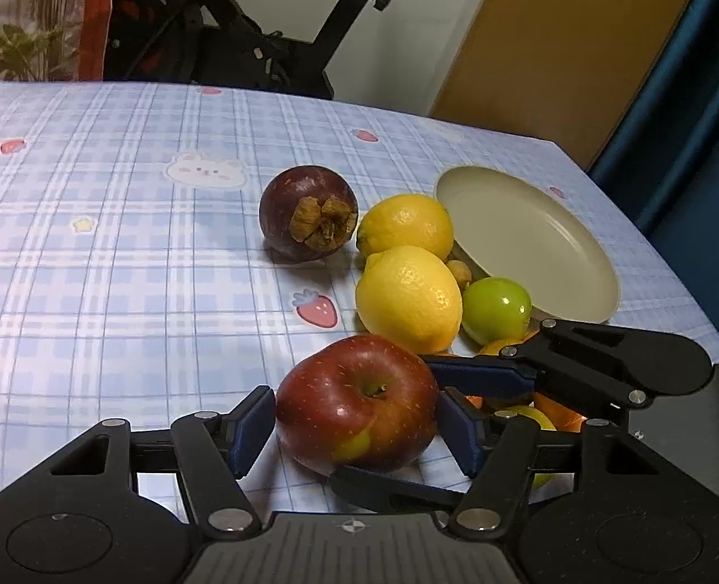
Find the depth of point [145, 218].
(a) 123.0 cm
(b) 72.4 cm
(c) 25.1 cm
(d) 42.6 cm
c

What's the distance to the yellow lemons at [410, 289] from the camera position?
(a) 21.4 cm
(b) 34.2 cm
a

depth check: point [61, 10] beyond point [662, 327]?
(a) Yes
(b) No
a

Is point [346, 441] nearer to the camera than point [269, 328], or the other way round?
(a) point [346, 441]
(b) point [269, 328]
a

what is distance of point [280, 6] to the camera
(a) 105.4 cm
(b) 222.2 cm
a

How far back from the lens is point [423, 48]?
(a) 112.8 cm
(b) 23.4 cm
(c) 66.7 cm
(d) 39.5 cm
a

